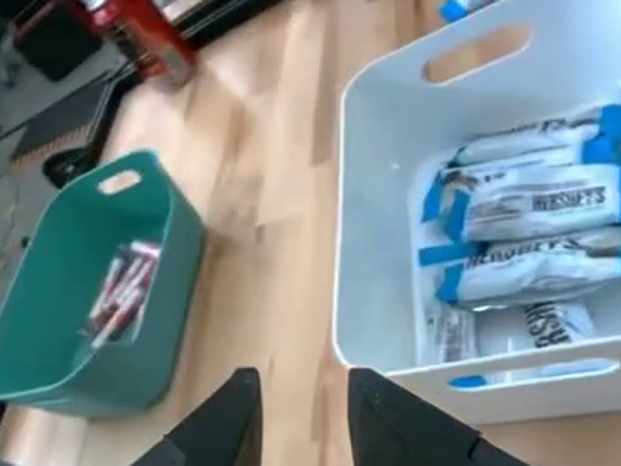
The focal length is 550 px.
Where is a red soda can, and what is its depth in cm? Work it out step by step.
Location: (137, 14)
Opposite edges: (123, 53), (166, 18)
Apparent size = √((166 - 123)² + (53 - 18)²) = 55 px
Physical size ≈ 6.1 cm
Depth = focal length × physical size / apparent size = 550 × 6.1 / 55 = 61.0 cm
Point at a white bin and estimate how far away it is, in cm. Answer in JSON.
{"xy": [410, 119], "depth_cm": 32.6}
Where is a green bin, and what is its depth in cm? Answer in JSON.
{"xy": [70, 265], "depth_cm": 49.0}
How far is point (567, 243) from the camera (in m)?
0.242
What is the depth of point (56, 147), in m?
3.450
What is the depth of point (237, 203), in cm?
46.0
